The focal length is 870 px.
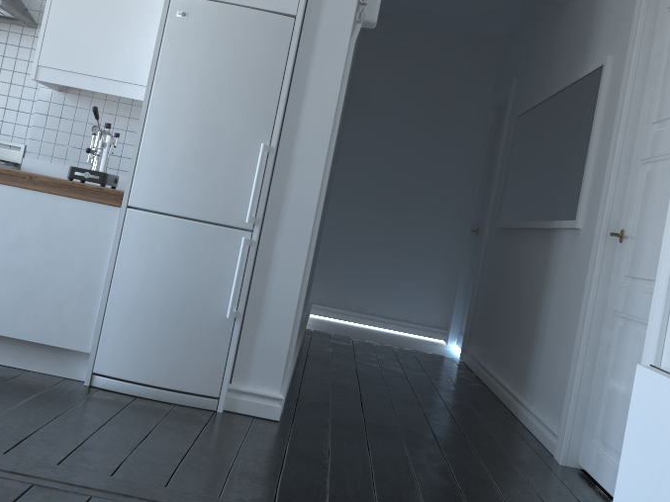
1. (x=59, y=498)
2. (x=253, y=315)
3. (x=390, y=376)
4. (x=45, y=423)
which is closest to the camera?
(x=59, y=498)

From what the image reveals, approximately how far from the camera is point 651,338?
3383 mm

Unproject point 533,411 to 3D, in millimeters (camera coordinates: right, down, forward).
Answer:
(1101, 885, 4926)

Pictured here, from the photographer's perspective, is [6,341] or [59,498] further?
[6,341]

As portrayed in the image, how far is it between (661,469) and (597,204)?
9.36 feet

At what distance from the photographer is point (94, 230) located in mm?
3912

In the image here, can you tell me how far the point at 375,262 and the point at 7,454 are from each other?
20.3ft

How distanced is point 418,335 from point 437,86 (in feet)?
8.26

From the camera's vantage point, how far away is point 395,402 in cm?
499

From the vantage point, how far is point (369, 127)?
8763mm

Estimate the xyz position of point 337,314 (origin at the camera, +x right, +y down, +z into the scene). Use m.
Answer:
(0.03, 0.63, 8.79)

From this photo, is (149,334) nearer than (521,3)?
Yes

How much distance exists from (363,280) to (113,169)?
4.51 m

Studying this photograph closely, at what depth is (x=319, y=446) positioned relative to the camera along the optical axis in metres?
3.70

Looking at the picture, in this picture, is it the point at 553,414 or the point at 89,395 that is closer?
the point at 89,395

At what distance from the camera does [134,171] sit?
391 cm

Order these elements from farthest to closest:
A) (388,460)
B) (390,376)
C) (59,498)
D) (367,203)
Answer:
(367,203) > (390,376) > (388,460) > (59,498)

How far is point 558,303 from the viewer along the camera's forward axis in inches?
192

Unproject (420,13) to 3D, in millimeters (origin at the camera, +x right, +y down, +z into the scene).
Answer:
(826, -2307, 8302)

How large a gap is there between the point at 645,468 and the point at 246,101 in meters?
2.52

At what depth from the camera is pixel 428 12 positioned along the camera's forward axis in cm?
821

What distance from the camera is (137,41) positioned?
4.20m

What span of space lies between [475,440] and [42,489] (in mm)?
2418
